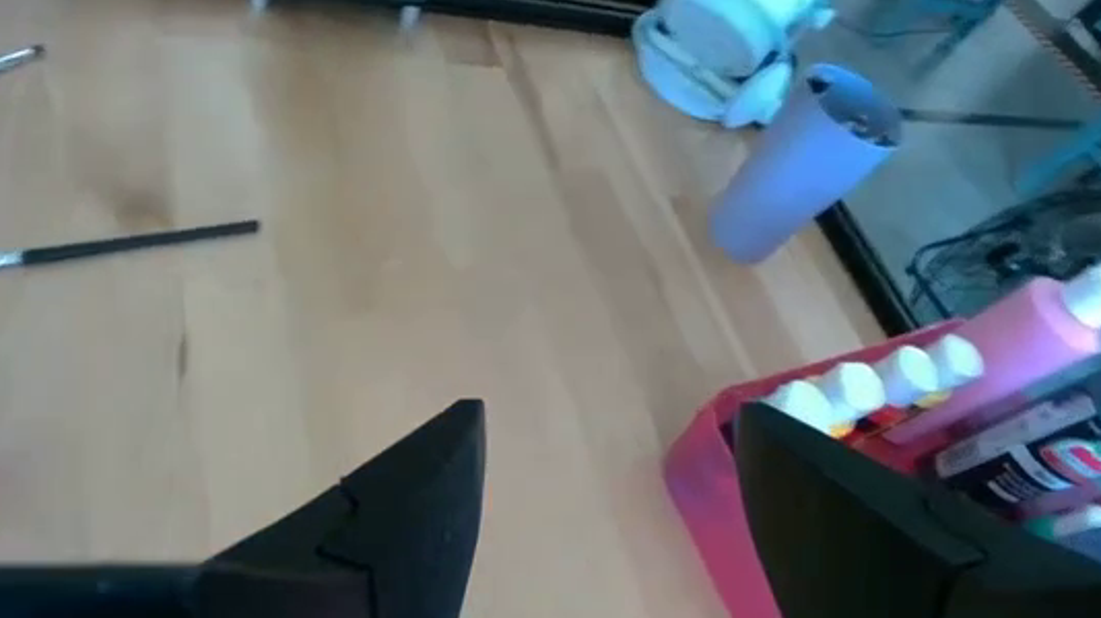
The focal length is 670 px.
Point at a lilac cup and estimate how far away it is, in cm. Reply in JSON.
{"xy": [796, 147], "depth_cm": 42.3}
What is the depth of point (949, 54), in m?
3.327
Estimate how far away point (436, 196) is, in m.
0.426
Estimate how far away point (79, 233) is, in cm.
32.5
